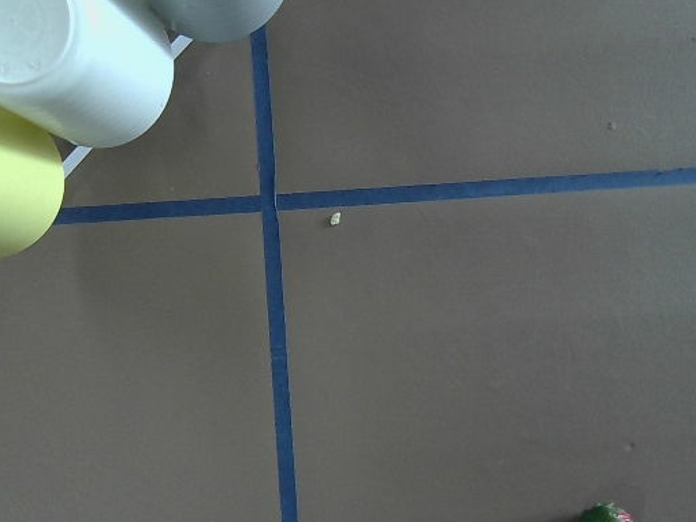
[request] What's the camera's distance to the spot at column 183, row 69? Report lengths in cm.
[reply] around 37.8 cm
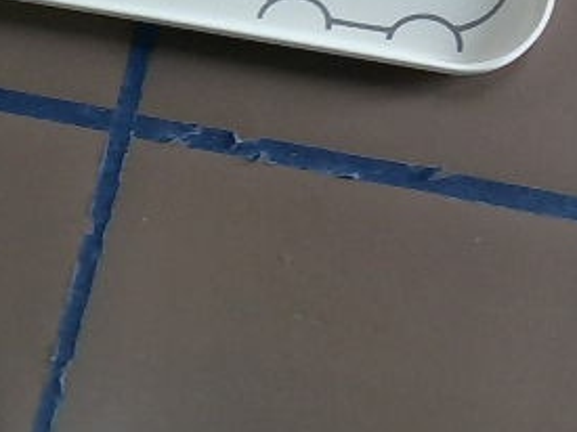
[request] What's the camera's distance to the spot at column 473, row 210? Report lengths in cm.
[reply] around 37.3 cm
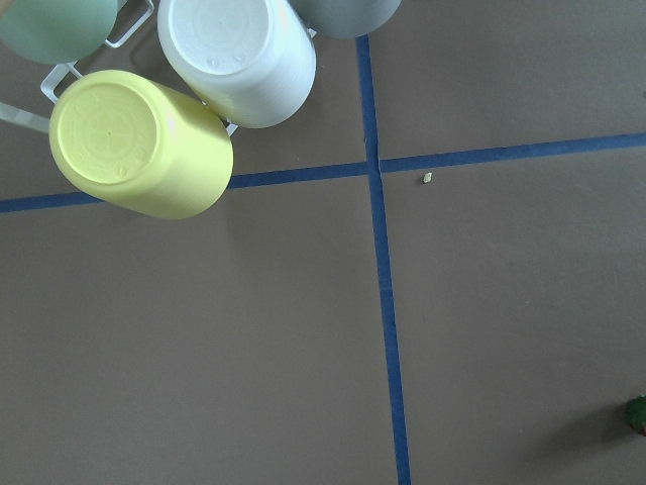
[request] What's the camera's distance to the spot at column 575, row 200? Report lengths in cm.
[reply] around 35.1 cm
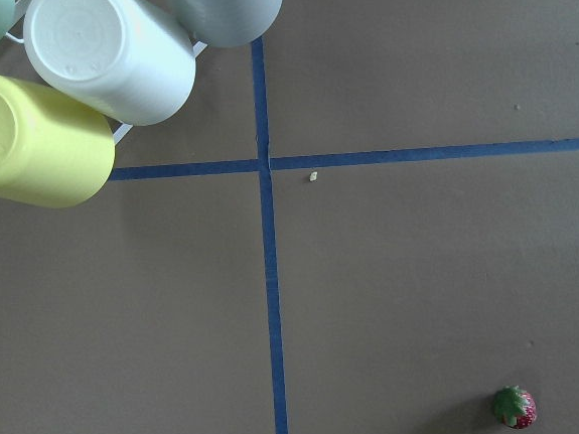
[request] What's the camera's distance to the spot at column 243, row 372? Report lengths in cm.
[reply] around 37.9 cm
